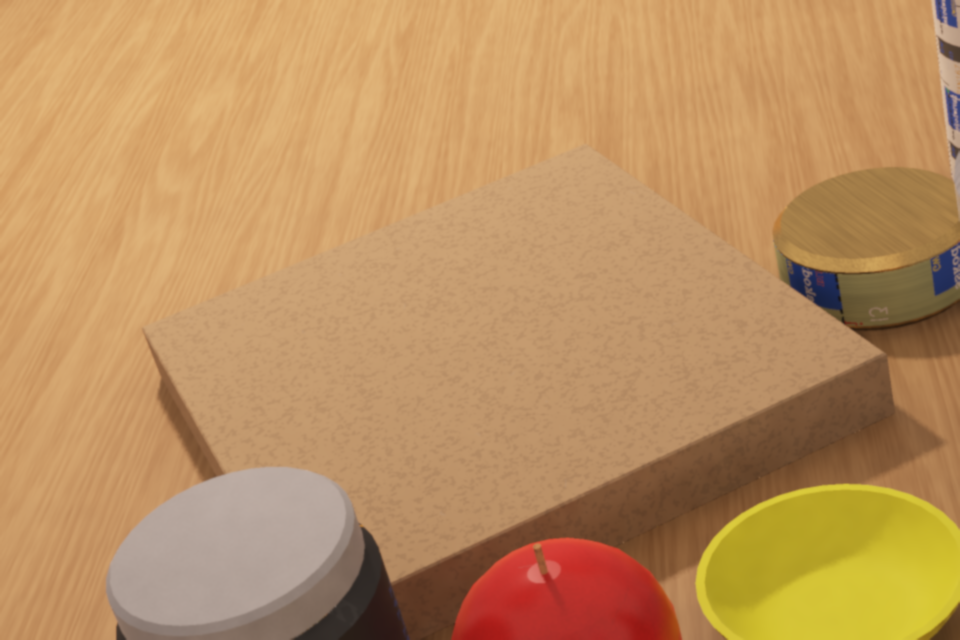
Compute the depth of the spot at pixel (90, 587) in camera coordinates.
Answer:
Around 0.700 m
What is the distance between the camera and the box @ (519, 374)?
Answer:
Around 0.705 m
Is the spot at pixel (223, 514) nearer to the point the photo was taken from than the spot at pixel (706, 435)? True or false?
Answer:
True
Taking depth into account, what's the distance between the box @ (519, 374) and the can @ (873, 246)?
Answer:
Around 0.154 m
